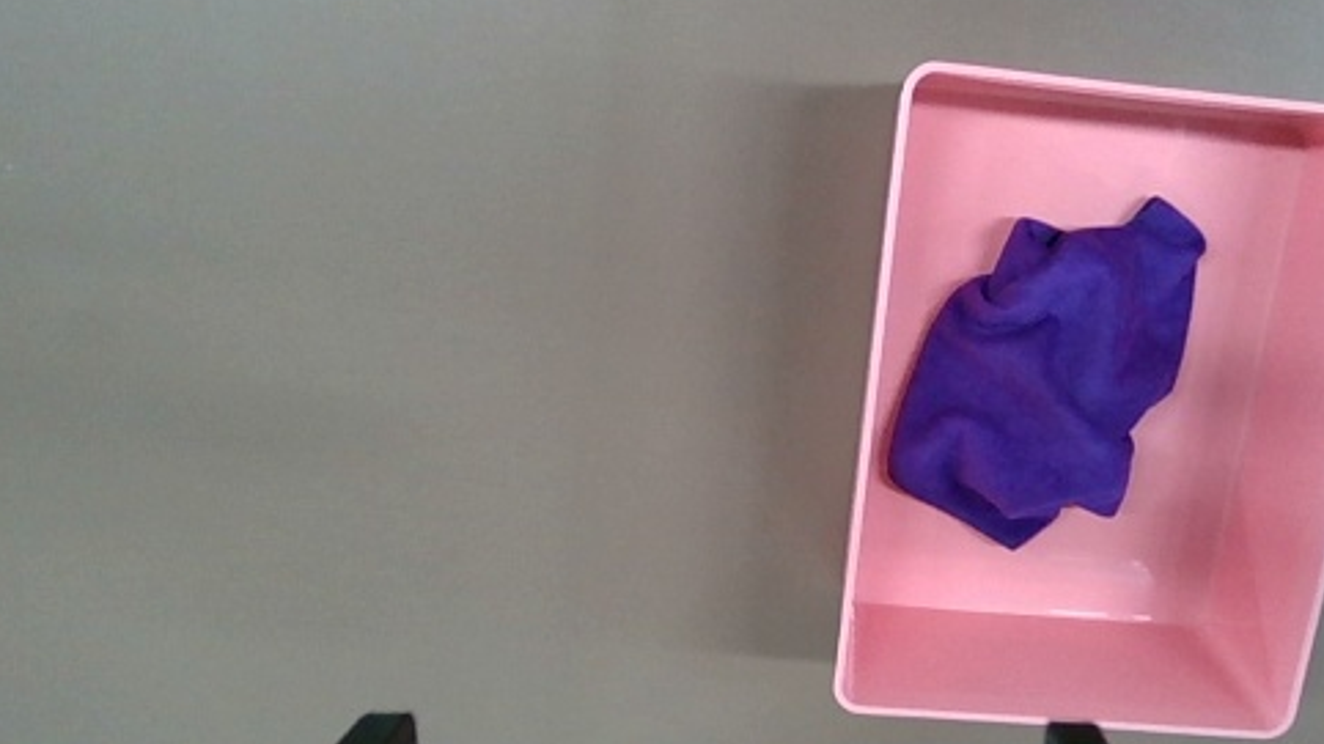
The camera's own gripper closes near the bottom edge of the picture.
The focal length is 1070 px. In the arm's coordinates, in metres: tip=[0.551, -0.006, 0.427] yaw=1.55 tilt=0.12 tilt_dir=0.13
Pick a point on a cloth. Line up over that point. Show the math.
Cloth: at (1053, 350)
Going straight down, the gripper lands at: (769, 284)
Offset right in the image ≈ 0.149 m
Offset up in the image ≈ -0.032 m
Image right, in the arm's axes = (cos(yaw), sin(yaw)) = (cos(1.55), sin(1.55)) = (0.021, 1.000)
Image up, in the arm's axes = (-sin(yaw), cos(yaw)) = (-1.000, 0.021)
Move = offset right × image right + offset up × image up = 0.149 × (0.021, 1.000) + (-0.032) × (-1.000, 0.021) = (0.035, 0.148) m
New position = tip + move = (0.551, -0.006) + (0.035, 0.148) = (0.586, 0.142) m
Distance to move = √(0.035² + 0.148²) = 0.152 m
Lined up before the move (within 0.02 m)? 0.152 ≥ 0.02, so no
